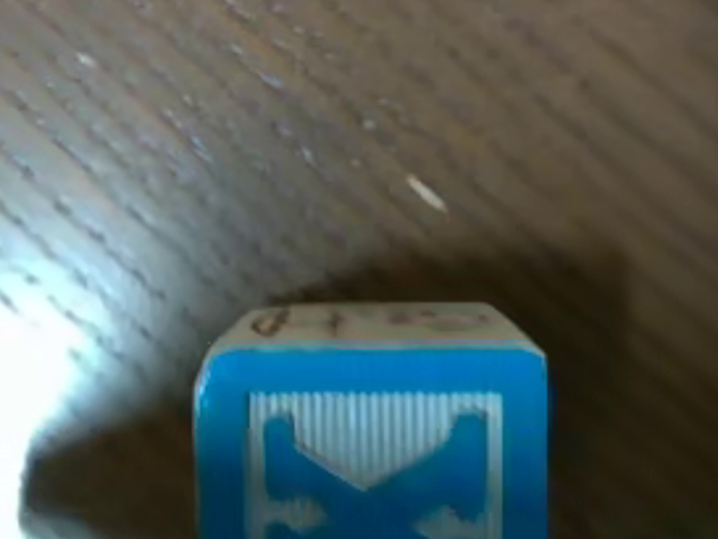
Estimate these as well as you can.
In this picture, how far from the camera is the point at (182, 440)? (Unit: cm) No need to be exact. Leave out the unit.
11

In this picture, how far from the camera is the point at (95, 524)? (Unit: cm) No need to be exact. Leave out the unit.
11

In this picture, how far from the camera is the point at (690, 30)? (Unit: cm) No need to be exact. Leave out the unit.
10

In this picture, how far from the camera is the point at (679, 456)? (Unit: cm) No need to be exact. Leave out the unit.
11

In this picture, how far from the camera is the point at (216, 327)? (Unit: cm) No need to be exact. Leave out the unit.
11

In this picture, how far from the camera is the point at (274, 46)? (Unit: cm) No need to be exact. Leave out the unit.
10

